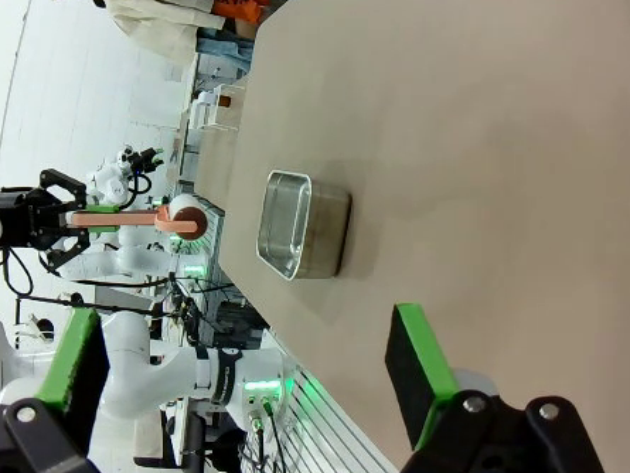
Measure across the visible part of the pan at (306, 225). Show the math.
Real size: about 11.6 cm
Edges: (294, 279), (311, 178)
Size in pixels = sqrt((311 - 294)^2 + (279 - 178)^2) = 102 px
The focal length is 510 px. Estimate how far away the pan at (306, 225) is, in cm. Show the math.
Depth = focal length * real size / size in pixels = 510 * 11.6 / 102 = 58.0 cm
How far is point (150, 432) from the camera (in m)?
2.907
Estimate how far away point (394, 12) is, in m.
0.554
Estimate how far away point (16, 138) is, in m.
4.069
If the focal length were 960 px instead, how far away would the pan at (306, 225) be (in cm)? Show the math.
Depth = focal length * real size / size in pixels = 960 * 11.6 / 102 = 109.2 cm
